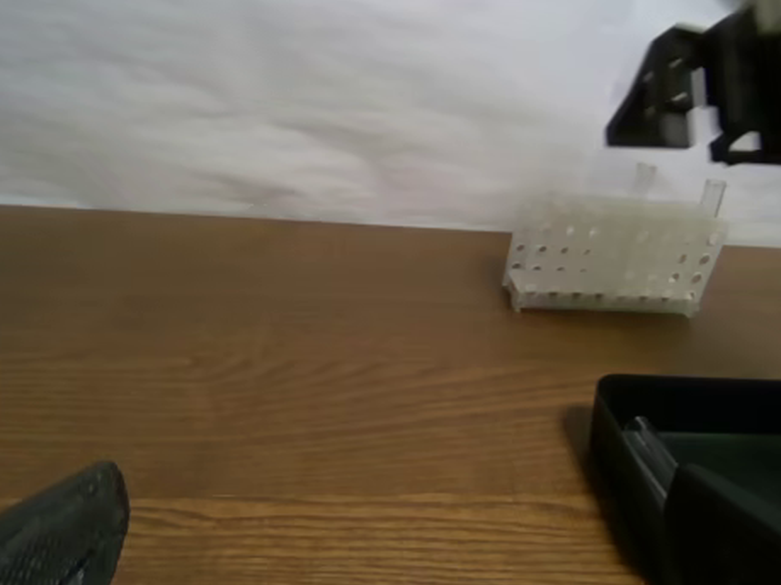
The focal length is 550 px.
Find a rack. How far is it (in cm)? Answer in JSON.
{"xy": [615, 259], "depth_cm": 48.6}
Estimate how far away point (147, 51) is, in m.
0.54
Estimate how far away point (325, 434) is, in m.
0.35
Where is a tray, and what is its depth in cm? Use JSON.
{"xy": [710, 419], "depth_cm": 37.2}
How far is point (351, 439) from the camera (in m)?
0.34
